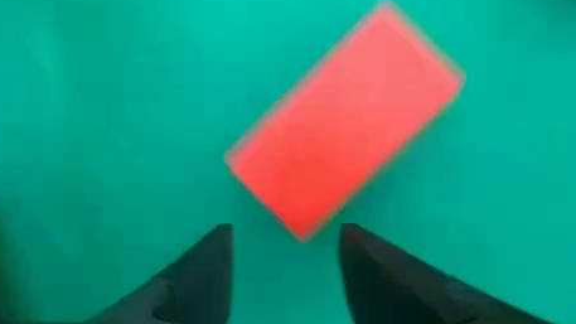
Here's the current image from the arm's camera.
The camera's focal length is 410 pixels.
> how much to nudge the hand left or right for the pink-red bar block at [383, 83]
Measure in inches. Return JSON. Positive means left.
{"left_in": -0.8}
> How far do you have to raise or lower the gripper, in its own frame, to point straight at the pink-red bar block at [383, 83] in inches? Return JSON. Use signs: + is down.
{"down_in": -1.6}
